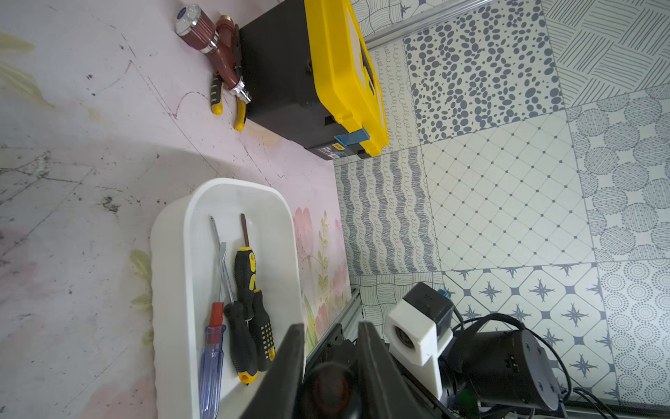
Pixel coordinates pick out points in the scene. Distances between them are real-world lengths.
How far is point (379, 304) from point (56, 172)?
2.557 feet

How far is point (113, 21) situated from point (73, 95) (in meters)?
0.087

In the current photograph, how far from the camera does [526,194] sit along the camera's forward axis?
616 millimetres

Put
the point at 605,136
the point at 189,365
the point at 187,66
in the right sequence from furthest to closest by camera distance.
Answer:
the point at 605,136 > the point at 187,66 > the point at 189,365

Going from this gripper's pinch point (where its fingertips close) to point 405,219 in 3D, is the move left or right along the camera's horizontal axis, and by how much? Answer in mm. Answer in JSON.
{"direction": "right", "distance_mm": 237}

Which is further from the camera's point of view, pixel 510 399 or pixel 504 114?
pixel 504 114

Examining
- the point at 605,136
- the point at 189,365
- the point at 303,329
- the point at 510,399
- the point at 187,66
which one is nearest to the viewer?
the point at 303,329

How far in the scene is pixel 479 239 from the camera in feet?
2.160

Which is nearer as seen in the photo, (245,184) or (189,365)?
(189,365)

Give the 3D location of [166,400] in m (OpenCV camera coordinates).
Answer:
(-0.133, 0.150, 0.190)

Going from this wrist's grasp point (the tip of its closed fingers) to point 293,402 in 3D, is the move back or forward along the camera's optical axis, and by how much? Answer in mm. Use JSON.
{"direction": "back", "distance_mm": 41}

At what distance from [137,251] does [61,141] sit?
0.311ft

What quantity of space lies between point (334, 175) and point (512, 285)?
1.857 ft

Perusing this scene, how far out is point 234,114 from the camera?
35.1 cm

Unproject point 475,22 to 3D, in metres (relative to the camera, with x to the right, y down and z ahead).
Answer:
(0.410, -0.482, 0.664)

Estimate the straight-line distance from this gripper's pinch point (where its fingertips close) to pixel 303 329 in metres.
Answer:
0.020

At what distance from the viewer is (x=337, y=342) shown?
8.1 cm

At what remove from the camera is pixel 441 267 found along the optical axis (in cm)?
69.9

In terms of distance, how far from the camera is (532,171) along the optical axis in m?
0.610

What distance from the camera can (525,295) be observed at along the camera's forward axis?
0.620 meters

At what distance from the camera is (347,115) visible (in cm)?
38.1

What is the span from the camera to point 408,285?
0.737m

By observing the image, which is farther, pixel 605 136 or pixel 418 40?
pixel 418 40

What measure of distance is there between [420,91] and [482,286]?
563mm

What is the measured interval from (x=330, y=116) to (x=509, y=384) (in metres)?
0.370

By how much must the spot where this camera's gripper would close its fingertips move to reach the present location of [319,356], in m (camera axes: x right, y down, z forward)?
(-0.021, 0.224, 0.357)

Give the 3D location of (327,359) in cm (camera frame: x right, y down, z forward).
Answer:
(-0.1, 4.6, 7.4)
